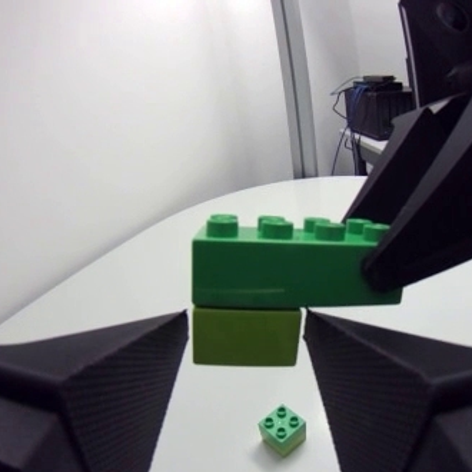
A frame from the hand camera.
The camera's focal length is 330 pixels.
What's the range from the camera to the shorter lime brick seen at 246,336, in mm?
Depth: 90 mm.
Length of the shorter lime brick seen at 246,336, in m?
It measures roughly 0.031 m.
